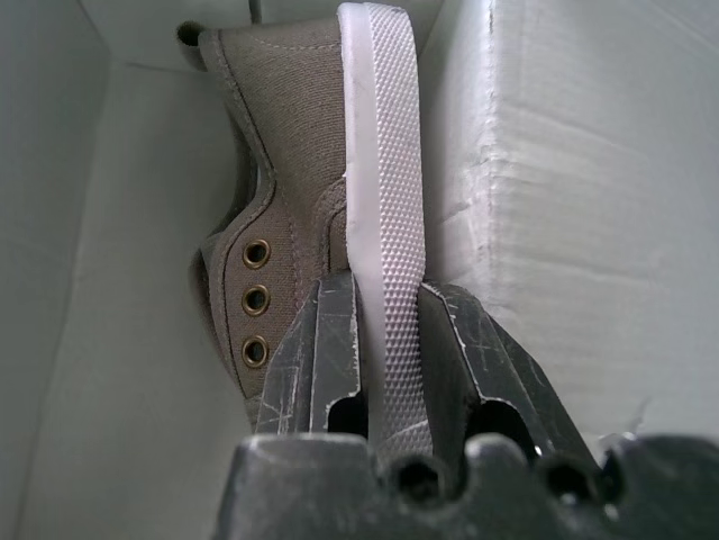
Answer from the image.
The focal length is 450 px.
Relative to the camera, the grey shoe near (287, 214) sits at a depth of 11.7 cm.
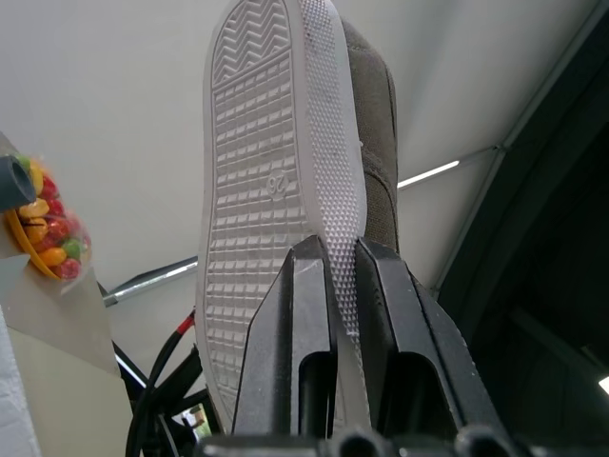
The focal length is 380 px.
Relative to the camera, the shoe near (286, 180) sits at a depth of 11.4 cm.
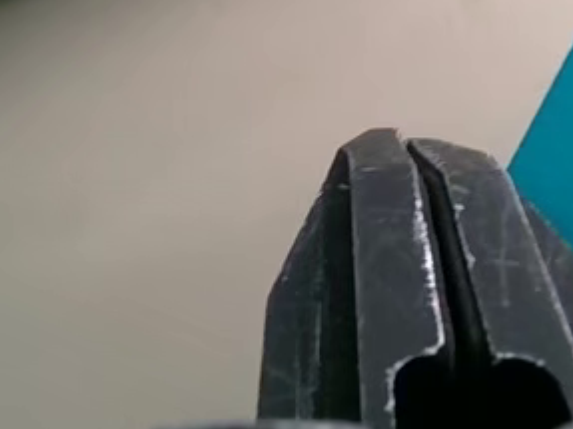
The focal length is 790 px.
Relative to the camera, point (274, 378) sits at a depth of 6.5 cm.
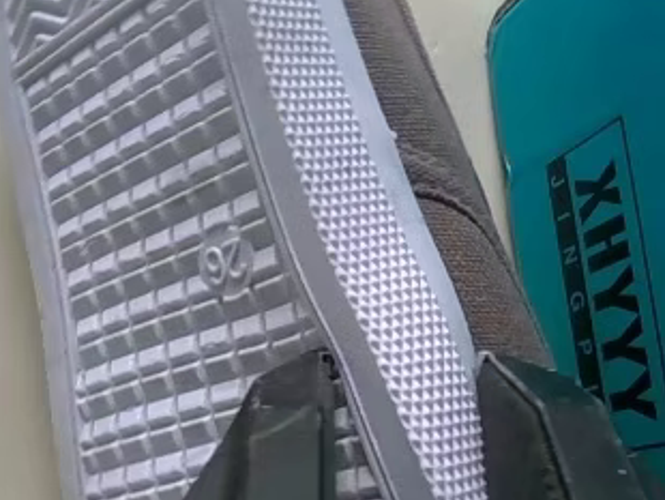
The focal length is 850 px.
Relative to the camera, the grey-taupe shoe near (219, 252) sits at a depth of 11.0 cm.
